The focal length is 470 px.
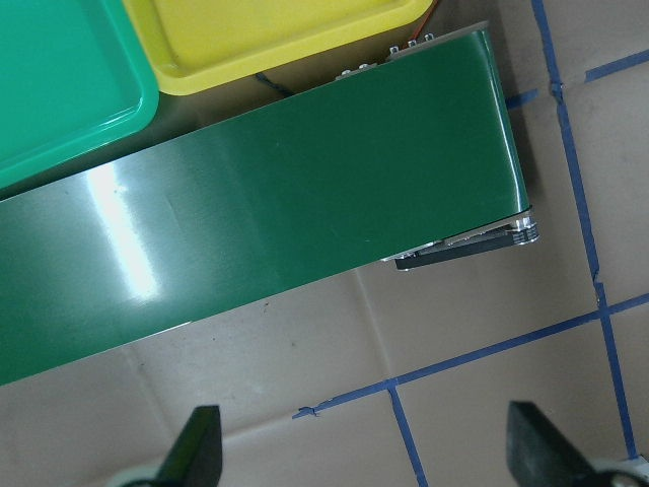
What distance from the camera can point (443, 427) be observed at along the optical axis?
523 mm

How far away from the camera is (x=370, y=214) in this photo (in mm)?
389

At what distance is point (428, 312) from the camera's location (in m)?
0.49

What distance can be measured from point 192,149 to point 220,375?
24.9 cm

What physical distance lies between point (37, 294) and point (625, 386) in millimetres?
602

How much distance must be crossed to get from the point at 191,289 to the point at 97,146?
0.495 ft

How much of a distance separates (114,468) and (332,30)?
0.51 m

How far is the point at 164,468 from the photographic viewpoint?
0.11 m

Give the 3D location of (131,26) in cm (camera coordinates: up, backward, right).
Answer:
(17.6, -38.6, -16.4)

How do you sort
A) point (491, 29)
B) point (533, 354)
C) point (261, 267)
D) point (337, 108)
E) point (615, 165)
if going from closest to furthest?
point (337, 108) → point (261, 267) → point (491, 29) → point (615, 165) → point (533, 354)

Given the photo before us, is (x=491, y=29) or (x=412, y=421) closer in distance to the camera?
(x=491, y=29)

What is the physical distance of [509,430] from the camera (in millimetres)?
144

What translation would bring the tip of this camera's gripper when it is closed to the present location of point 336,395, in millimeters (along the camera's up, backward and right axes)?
(-108, -348, -5)

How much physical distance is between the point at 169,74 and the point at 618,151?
1.402ft

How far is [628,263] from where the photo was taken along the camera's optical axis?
0.49m

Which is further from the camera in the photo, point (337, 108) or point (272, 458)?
point (272, 458)

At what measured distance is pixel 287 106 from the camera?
0.37 meters

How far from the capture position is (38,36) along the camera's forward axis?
1.345 feet

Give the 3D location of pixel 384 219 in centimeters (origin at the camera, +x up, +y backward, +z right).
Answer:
(1.7, -39.0, 4.5)

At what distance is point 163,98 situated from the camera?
16.88 inches

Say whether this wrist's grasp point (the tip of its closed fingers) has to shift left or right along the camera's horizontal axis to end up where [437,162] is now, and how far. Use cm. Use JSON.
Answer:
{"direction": "right", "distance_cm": 7.6}

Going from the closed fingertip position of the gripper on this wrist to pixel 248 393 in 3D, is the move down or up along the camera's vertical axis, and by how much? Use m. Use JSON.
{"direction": "down", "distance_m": 0.104}

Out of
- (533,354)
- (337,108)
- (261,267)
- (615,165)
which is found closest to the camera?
(337,108)

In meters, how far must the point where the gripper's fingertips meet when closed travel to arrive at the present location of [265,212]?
0.25

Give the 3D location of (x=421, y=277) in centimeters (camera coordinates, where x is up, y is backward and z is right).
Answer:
(-3.8, -48.0, 9.3)

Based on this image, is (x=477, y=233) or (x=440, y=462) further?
(x=440, y=462)

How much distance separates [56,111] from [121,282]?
0.17m
